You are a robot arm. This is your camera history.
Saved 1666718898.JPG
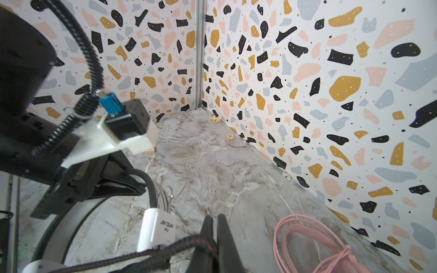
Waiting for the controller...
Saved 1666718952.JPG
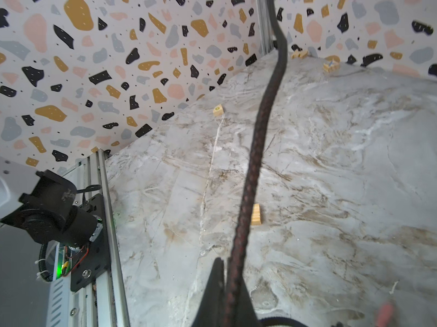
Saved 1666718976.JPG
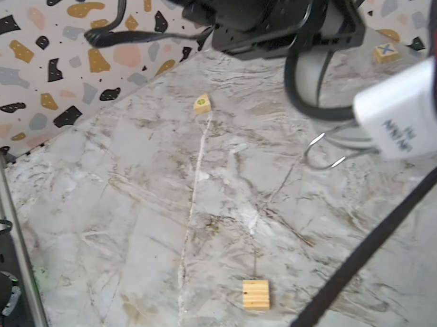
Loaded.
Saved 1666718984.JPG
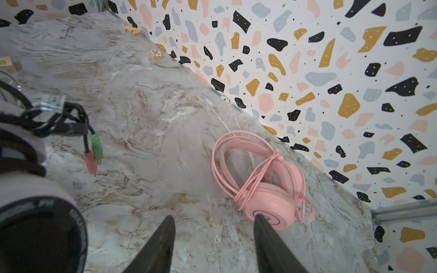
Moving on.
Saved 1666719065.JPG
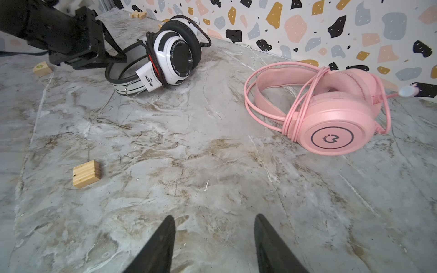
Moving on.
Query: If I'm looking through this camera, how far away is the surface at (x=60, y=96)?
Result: 33.6 centimetres or so.
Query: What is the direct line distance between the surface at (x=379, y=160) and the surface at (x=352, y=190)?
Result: Best guess: 8.9 centimetres.
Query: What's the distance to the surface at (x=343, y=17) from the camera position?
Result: 35.2 centimetres.
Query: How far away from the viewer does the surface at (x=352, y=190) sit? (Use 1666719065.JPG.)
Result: It's about 24.2 centimetres away.
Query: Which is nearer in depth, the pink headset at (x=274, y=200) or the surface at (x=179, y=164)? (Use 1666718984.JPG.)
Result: Should be the pink headset at (x=274, y=200).
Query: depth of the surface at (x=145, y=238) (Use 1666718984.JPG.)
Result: That's 26.6 centimetres.
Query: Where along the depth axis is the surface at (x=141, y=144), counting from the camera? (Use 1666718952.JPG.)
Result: About 57.2 centimetres.
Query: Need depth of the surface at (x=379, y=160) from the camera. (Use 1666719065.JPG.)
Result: It's about 27.0 centimetres away.
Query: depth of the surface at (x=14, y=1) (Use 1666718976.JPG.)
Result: 51.6 centimetres.
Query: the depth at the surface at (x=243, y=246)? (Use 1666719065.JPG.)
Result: Somewhere near 20.1 centimetres.
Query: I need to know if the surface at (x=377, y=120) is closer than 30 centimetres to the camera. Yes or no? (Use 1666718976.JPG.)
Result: yes
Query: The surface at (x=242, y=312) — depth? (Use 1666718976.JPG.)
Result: 37.4 centimetres.
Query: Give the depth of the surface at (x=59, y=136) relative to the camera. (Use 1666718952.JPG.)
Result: That's 56.4 centimetres.
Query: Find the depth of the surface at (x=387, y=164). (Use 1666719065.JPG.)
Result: I'd say 26.7 centimetres.
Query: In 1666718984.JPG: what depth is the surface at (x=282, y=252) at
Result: Roughly 6.4 centimetres.
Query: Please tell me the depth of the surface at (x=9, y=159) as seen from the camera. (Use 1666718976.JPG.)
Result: It's 62.8 centimetres away.
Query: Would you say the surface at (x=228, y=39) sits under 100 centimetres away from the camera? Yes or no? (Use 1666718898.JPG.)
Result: yes
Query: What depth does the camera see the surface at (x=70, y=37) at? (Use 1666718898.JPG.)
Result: Looks like 45.7 centimetres.
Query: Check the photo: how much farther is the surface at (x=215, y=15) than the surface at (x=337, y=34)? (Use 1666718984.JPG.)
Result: I'd say 9.7 centimetres.
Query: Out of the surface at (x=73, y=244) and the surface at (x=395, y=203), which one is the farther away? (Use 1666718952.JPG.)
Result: The surface at (x=73, y=244) is further away.
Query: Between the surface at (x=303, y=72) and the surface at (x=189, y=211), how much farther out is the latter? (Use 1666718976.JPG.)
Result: The surface at (x=189, y=211) is 25.5 centimetres farther back.
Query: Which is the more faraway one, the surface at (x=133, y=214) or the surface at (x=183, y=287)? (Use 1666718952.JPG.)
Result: The surface at (x=133, y=214) is further away.
